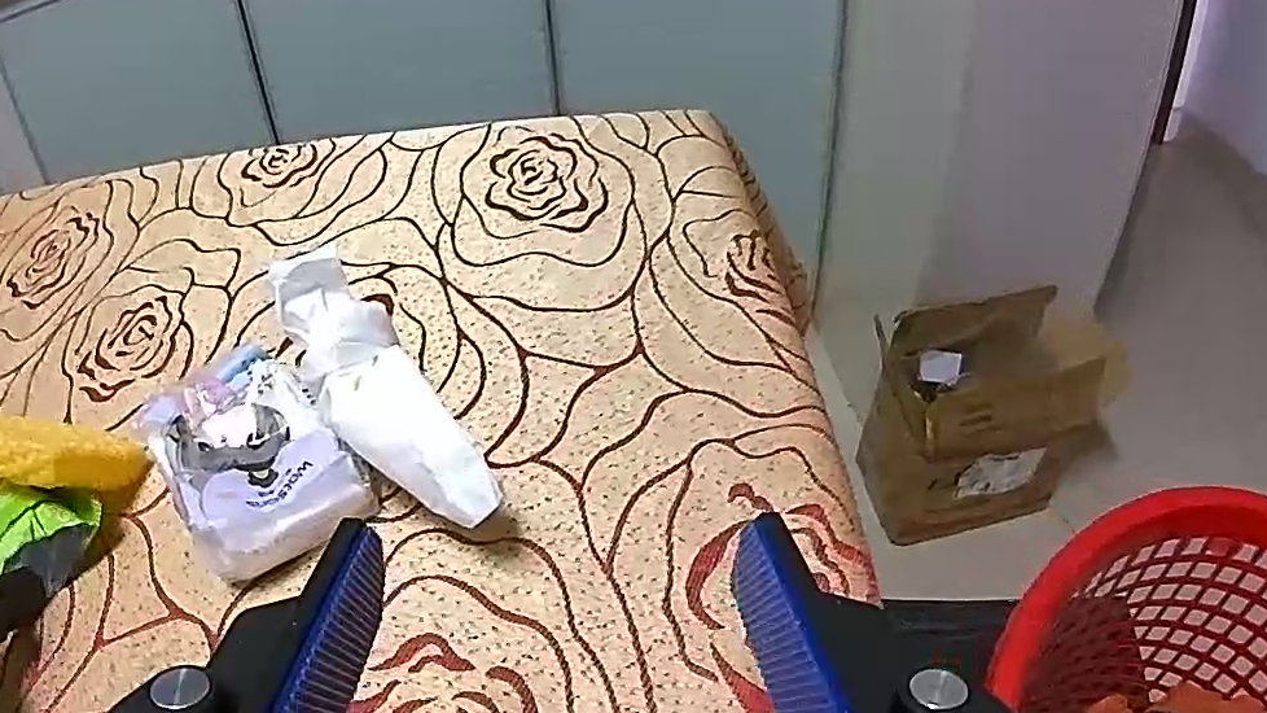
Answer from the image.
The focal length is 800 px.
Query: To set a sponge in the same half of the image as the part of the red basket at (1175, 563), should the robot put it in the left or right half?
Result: right
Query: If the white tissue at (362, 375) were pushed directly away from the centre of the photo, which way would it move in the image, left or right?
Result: left
